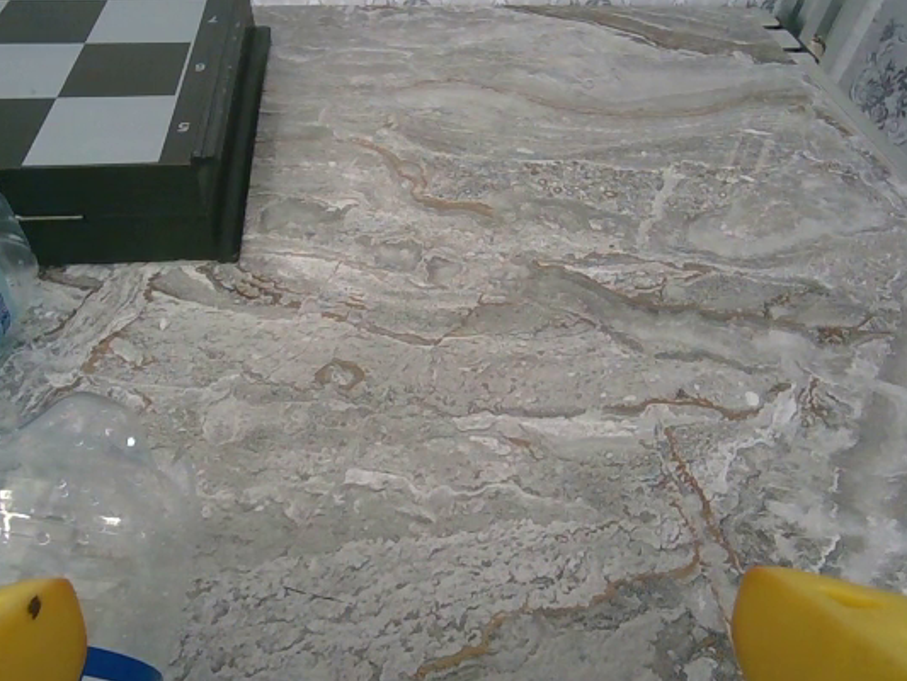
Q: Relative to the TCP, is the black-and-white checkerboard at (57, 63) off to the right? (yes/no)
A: no
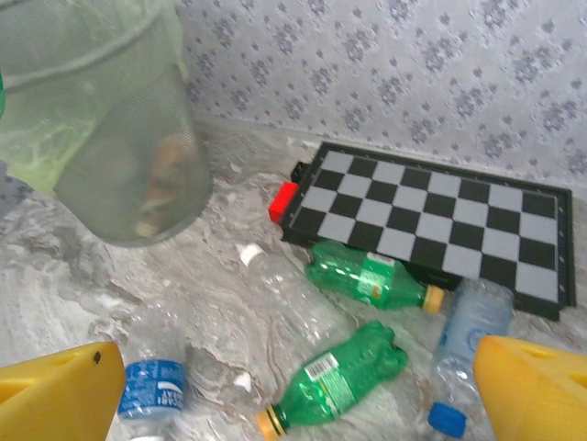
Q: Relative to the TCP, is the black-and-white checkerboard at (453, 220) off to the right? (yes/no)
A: yes
